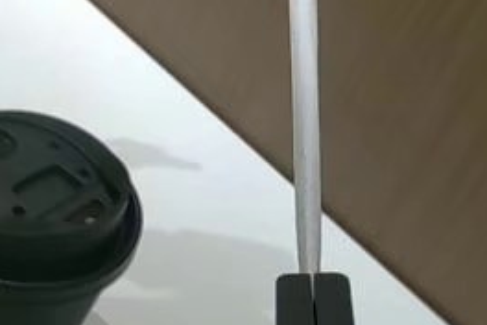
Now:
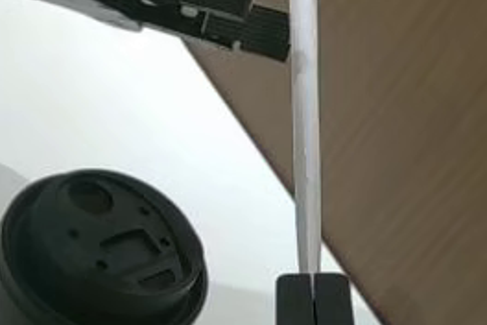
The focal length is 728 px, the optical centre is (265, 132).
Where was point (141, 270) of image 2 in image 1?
[64, 207]
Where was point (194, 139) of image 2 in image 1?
[95, 72]
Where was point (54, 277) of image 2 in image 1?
out of view
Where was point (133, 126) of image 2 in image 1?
[26, 71]
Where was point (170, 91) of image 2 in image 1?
[58, 27]
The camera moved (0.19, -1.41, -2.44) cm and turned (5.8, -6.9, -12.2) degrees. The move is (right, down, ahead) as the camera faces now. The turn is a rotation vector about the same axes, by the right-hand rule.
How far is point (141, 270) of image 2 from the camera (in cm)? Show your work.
Same point in image 1: (64, 207)
Lens distortion: small
Corrected for the turn = (64, 207) rotated by (-5.8, 6.9, 12.2) degrees = (134, 244)
Disparity in y = 244 - 270 = -26 px
Pixels from centre = 244 - 132 = 112 px
Depth = (focal length × move down - pixels from centre × move ahead) / disparity = (728 × (-1.41) - 112 × (-2.44)) / (-26) = (-1026.48 - (-273.28)) / (-26) = -753.2 / (-26) = 29.0 cm
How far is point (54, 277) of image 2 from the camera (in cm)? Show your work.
Same point in image 1: out of view, so can't triangulate
Depth ≈ 26.8 cm
